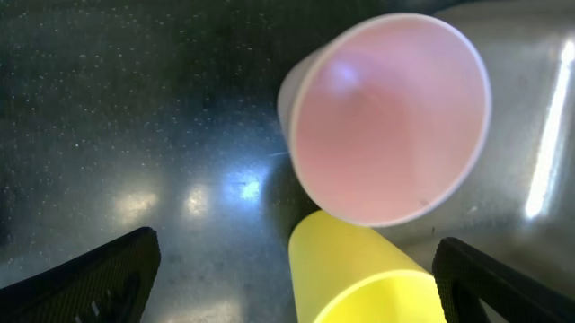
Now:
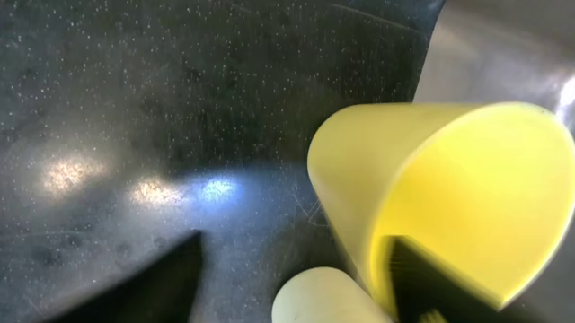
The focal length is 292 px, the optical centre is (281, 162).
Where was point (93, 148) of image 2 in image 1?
hidden
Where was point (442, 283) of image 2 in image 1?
on the gripper
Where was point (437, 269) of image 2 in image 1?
on the gripper
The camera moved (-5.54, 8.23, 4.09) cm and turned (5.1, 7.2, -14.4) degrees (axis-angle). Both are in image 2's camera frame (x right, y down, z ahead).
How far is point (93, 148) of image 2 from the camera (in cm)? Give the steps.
In image 1: hidden, so can't triangulate
Estimated depth ≈ 12.8 cm
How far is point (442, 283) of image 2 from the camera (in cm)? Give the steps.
In image 1: it moves with the camera, so can't triangulate
Estimated depth ≈ 7.2 cm
